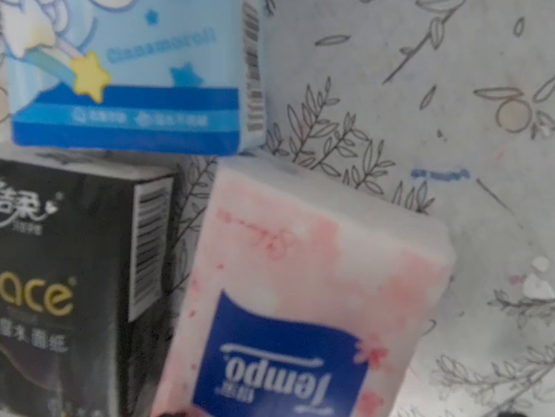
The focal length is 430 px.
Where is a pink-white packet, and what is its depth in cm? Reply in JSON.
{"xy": [322, 269], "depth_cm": 8.7}
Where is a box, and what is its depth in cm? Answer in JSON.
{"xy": [64, 215], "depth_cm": 9.8}
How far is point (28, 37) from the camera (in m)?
0.088
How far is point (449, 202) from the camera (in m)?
0.108
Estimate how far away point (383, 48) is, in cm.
10.5
